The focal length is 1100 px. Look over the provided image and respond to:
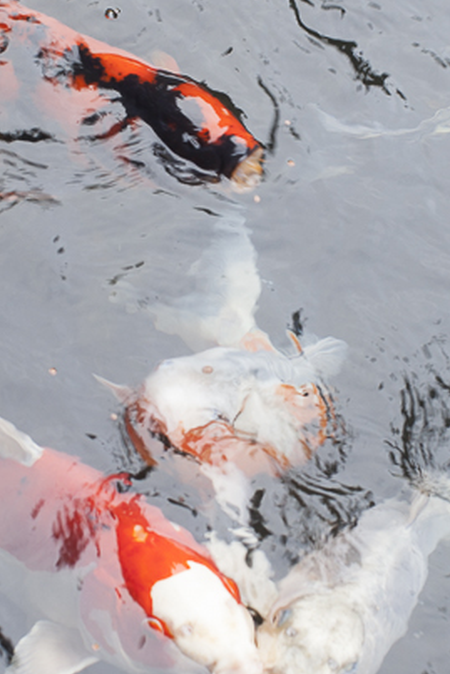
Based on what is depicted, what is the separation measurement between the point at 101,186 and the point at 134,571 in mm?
1702

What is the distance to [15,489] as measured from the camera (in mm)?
3856

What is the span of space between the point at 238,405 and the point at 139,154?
1.22m

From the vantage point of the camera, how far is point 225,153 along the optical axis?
15.2 ft

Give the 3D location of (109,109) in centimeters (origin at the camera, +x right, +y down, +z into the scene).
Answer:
(-50, -99, 472)

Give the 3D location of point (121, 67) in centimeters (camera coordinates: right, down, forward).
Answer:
(-45, -117, 474)

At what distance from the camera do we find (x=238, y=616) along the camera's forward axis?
374 centimetres

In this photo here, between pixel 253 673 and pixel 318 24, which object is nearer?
pixel 253 673

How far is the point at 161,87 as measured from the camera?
469 cm

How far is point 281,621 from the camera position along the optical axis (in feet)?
12.7

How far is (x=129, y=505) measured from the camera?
3.92 metres

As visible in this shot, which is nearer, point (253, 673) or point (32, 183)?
point (253, 673)

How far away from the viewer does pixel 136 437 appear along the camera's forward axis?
4.15 metres

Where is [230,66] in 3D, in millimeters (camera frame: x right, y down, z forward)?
(22, -1245, 5004)

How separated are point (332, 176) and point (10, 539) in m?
2.05

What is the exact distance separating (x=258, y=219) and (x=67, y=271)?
827mm

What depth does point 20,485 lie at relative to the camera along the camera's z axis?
3.86 m

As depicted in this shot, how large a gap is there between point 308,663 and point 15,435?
1.28m

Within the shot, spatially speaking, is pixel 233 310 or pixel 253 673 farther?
pixel 233 310

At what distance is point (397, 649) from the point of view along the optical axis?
12.7 ft

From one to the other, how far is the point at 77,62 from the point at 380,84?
1386mm
